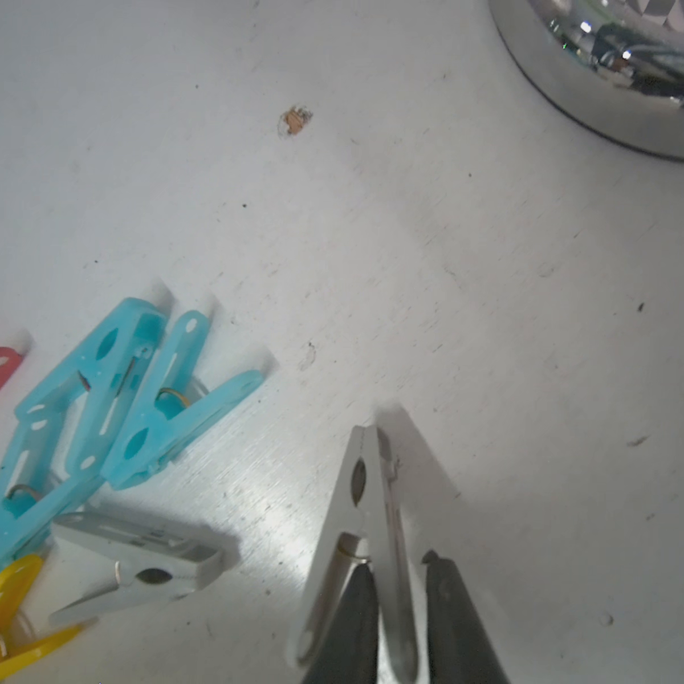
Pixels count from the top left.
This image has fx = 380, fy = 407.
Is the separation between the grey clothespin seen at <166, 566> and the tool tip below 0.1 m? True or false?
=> True.
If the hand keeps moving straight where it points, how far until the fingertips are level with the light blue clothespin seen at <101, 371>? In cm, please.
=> 5.2 cm.
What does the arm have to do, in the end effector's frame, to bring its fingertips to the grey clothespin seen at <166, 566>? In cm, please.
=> Left by 6.9 cm; down by 2.2 cm; forward by 1.7 cm.
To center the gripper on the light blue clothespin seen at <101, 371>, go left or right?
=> Left.
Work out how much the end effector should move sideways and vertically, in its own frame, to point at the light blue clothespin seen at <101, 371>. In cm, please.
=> Left by 9.7 cm; up by 2.3 cm.
